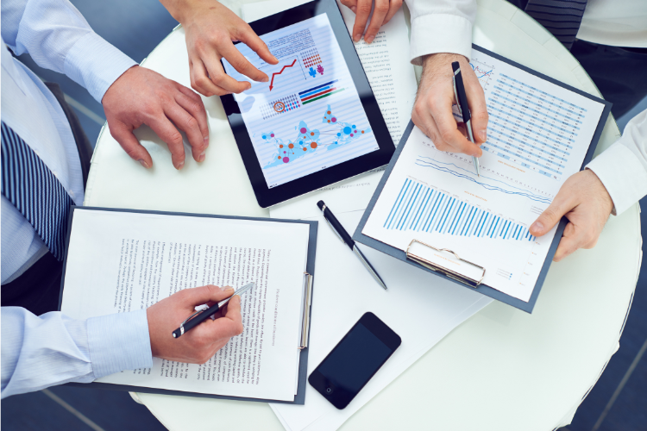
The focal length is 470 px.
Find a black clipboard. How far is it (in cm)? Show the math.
Pixel: (449, 274)
Opposite edges: (417, 266), (599, 98)
Apparent span = sqrt((599 - 417)^2 + (266 - 98)^2) = 248 px
Physical span ≈ 28.3 cm
Distance from the camera = focal length * physical span / apparent span = 470 * 28.3 / 248 = 53.6 cm
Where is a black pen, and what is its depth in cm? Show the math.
Pixel: (463, 106)
Opposite edges: (454, 61), (479, 176)
Apparent span = sqrt((479 - 454)^2 + (176 - 61)^2) = 118 px
Physical span ≈ 13.6 cm
Distance from the camera = focal length * physical span / apparent span = 470 * 13.6 / 118 = 54.2 cm
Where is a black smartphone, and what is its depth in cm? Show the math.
Pixel: (354, 360)
Opposite edges: (323, 396), (386, 325)
Apparent span = sqrt((386 - 323)^2 + (396 - 325)^2) = 95 px
Physical span ≈ 11.3 cm
Distance from the camera = focal length * physical span / apparent span = 470 * 11.3 / 95 = 55.9 cm
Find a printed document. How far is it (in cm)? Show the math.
Pixel: (504, 181)
Opposite edges: (405, 248), (571, 91)
Apparent span = sqrt((571 - 405)^2 + (248 - 91)^2) = 228 px
Physical span ≈ 27.3 cm
Distance from the camera = focal length * physical span / apparent span = 470 * 27.3 / 228 = 56.3 cm
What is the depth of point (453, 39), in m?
0.60
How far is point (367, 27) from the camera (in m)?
0.65
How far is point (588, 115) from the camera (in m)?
0.59
